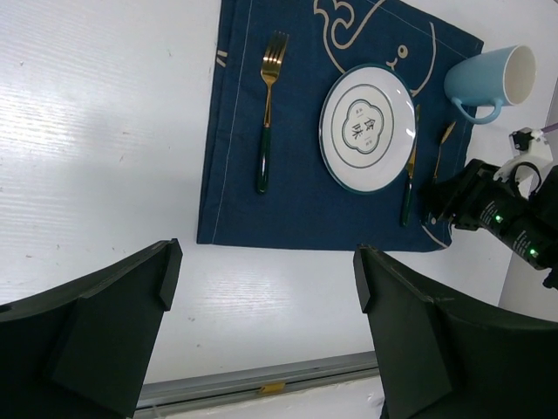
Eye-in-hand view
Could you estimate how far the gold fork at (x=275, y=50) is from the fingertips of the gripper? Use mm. 334 millimeters
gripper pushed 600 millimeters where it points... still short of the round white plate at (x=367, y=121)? No
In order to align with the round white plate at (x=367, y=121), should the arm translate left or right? Right
